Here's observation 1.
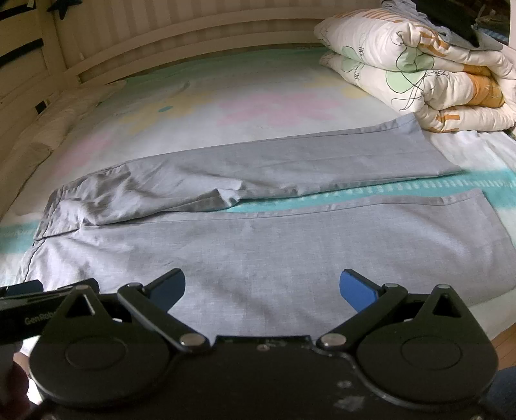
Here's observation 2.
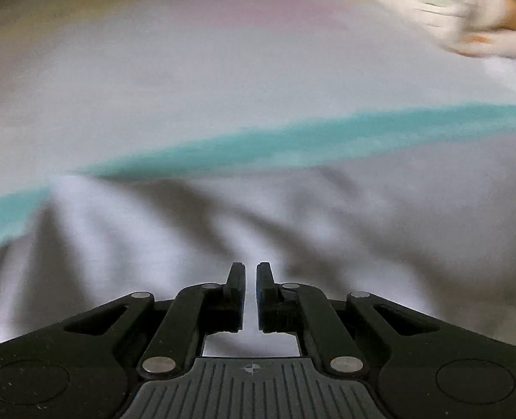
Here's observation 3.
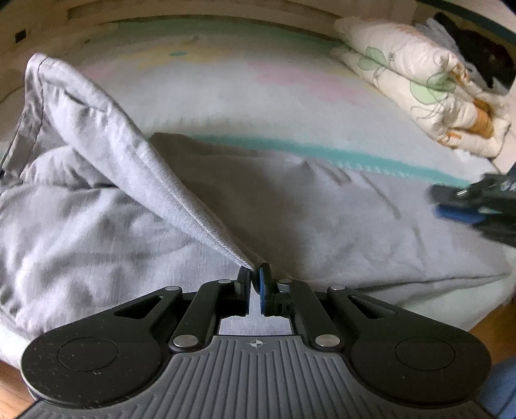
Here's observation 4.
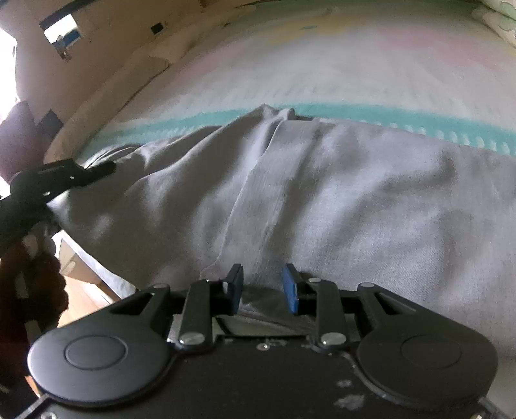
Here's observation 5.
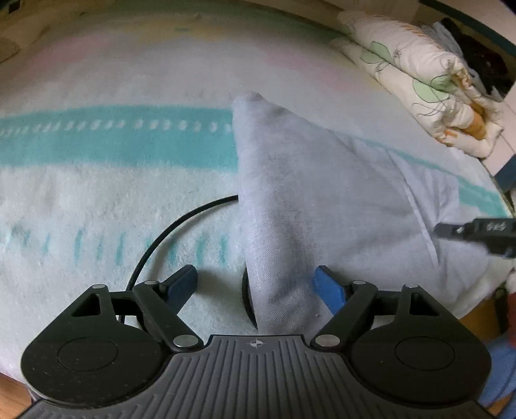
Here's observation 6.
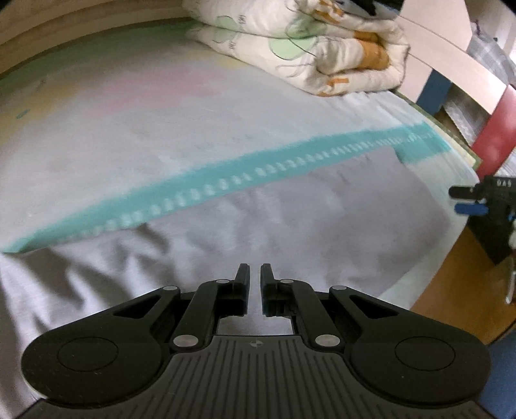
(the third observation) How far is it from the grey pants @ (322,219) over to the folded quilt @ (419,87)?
603 mm

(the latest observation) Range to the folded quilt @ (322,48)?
410 mm

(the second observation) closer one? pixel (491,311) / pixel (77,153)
pixel (491,311)

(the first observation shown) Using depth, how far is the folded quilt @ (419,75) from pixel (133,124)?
854 mm

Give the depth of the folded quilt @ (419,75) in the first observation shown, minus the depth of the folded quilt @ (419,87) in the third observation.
-98 mm

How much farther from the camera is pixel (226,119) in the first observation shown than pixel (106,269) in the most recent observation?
389 mm

